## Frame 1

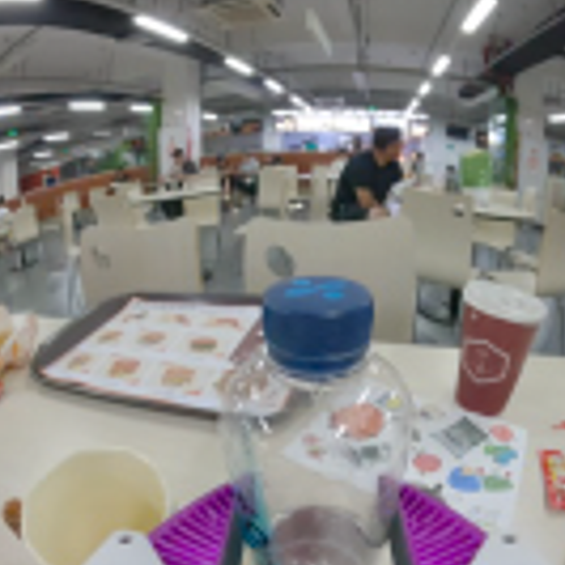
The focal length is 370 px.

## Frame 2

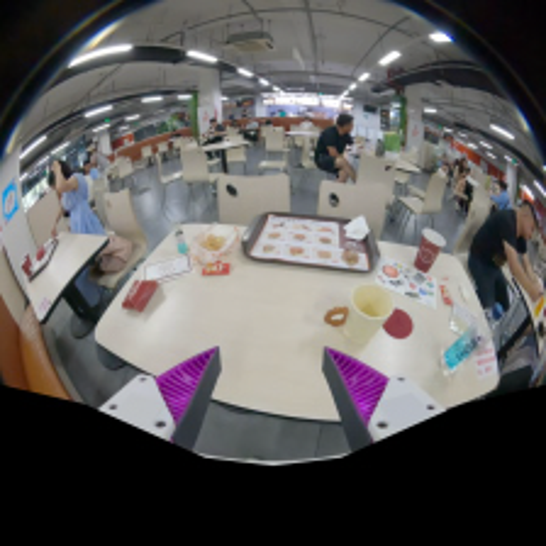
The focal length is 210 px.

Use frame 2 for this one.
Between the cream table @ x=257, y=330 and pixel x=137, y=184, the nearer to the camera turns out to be the cream table @ x=257, y=330.
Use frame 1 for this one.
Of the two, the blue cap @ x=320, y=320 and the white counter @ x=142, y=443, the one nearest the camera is the blue cap.
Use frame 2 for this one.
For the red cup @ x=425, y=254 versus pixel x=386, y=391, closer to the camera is pixel x=386, y=391.
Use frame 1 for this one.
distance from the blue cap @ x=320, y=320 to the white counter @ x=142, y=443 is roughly 12.6 in
